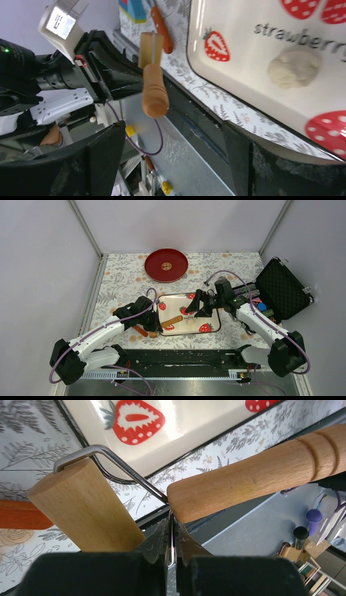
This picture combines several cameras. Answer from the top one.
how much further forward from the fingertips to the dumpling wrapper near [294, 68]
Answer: 6.1 centimetres.
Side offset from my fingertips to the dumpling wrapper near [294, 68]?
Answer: Right 12.6 centimetres.
